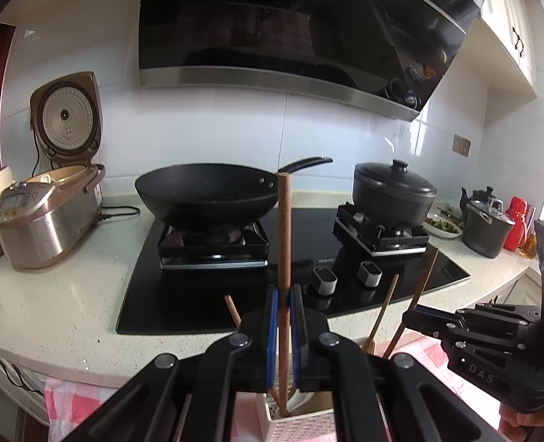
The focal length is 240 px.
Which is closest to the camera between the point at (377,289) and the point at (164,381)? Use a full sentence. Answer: Of the point at (164,381) and the point at (377,289), the one nearer the lens is the point at (164,381).
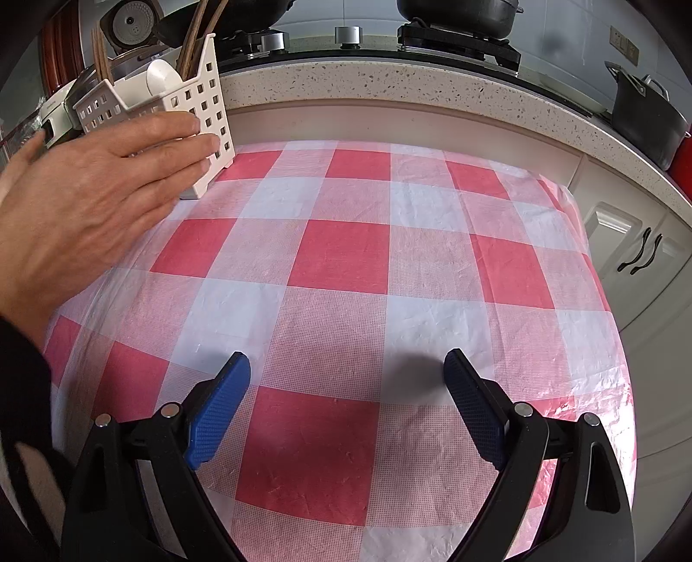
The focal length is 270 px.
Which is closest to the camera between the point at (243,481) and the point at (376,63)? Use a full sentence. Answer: Of the point at (376,63) and the point at (243,481), the one nearer the lens is the point at (243,481).
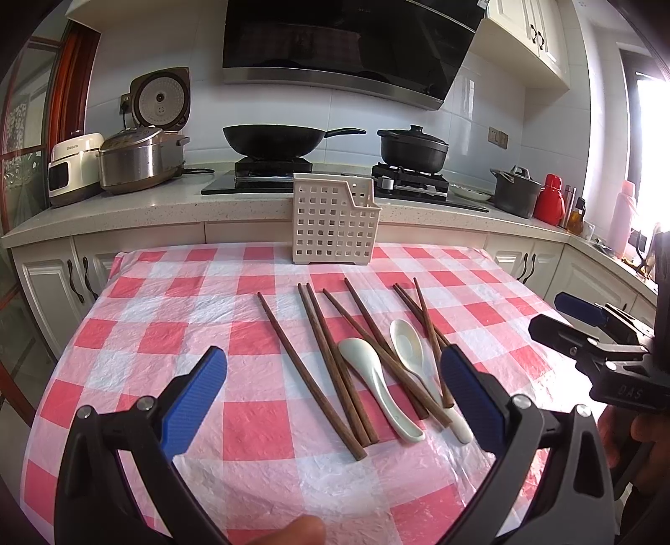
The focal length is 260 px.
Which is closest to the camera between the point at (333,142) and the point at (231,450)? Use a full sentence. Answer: Of the point at (231,450) and the point at (333,142), the one nearer the lens is the point at (231,450).
